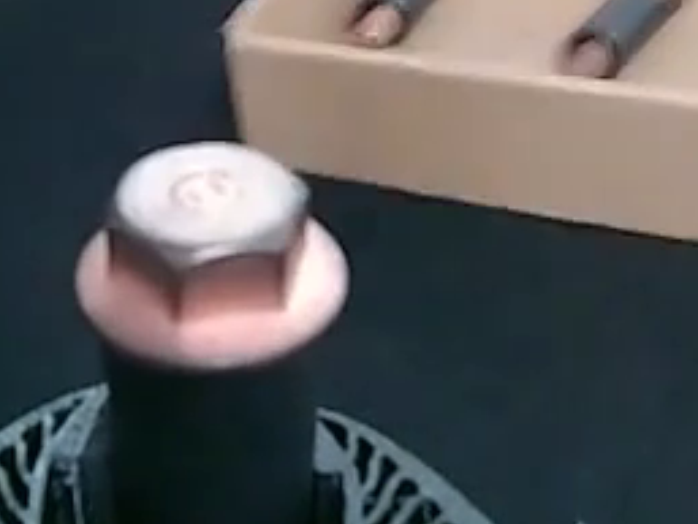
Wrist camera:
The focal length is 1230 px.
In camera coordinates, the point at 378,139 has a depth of 249 millimeters.
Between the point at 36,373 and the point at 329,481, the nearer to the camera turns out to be the point at 329,481.
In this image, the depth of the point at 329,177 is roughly 259 millimeters.
